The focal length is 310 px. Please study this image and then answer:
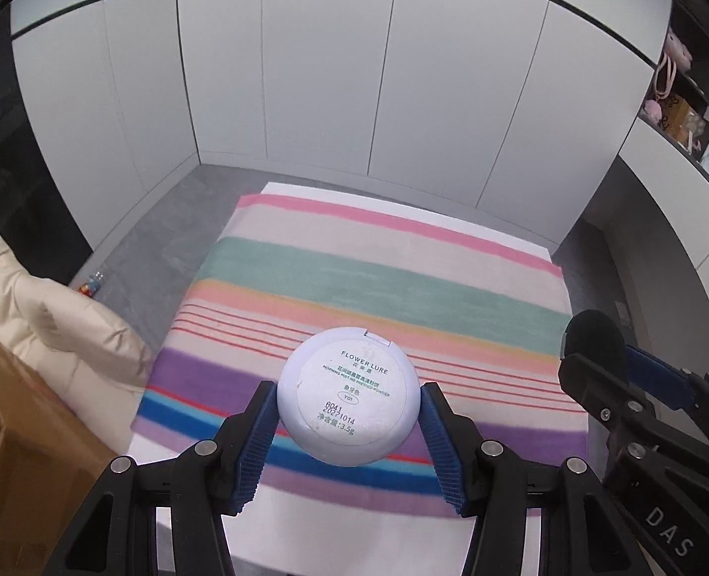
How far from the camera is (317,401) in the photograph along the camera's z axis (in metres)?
0.107

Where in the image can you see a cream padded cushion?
(36, 299)

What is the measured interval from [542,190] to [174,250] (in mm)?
1444

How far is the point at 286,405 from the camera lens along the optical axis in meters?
0.107

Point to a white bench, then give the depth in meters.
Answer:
[349,547], 0.212 meters

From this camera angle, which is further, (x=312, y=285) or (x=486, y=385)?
(x=312, y=285)

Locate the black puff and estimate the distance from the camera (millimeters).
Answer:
(595, 336), 115 millimeters

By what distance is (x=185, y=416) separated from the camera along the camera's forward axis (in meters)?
0.270

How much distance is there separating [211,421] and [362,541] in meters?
0.198

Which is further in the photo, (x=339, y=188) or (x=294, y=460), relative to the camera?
(x=339, y=188)

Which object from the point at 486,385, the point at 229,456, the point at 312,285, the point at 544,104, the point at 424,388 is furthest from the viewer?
the point at 544,104

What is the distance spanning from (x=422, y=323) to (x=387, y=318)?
45 millimetres

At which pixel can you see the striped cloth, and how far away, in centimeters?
(379, 279), 41.0 centimeters

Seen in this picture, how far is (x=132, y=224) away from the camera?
1.064 metres

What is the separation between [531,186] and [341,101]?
79.8 cm

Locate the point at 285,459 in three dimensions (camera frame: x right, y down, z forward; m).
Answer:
(-0.068, 0.168, 0.261)

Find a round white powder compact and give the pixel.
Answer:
(349, 396)

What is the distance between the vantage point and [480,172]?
1057 millimetres

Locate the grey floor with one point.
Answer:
(151, 234)

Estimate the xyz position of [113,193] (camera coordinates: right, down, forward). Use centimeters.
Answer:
(-95.7, -40.5, 89.7)

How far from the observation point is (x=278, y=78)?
0.962 m

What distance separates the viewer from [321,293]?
0.386 meters

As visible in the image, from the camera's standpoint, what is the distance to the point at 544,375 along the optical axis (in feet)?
1.130
